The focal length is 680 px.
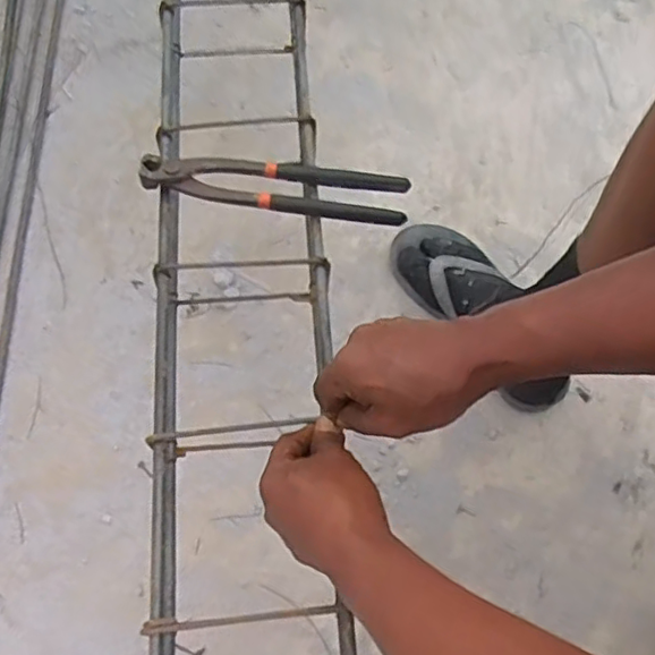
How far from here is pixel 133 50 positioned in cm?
93.7

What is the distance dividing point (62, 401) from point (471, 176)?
570 mm

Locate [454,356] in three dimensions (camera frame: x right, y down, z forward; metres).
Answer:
(0.072, 0.016, 0.382)

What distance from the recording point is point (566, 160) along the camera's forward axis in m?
0.899

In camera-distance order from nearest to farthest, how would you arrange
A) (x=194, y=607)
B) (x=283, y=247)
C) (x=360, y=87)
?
(x=194, y=607) < (x=283, y=247) < (x=360, y=87)

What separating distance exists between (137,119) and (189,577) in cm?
57.5

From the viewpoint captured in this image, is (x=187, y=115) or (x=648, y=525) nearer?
(x=648, y=525)

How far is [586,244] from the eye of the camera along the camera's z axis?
0.594 metres

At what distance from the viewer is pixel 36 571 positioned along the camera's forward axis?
26.48 inches

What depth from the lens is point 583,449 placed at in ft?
2.406

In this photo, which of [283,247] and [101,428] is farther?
[283,247]

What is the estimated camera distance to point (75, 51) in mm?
934

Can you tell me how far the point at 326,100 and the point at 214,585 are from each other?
62.3cm

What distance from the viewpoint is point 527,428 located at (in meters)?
0.735

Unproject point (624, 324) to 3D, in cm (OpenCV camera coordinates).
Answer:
(15.0, -0.1, 34.3)

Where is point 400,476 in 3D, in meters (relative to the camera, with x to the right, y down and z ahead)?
(0.077, 0.157, 0.715)

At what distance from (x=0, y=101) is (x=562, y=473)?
83.1 cm

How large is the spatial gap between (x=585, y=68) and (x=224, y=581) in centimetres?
82.9

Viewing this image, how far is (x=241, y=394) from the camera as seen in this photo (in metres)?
0.751

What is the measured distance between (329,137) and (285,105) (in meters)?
0.079

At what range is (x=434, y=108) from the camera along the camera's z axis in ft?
3.075

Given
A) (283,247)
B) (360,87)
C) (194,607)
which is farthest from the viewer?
(360,87)

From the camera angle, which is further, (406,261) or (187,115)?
(187,115)
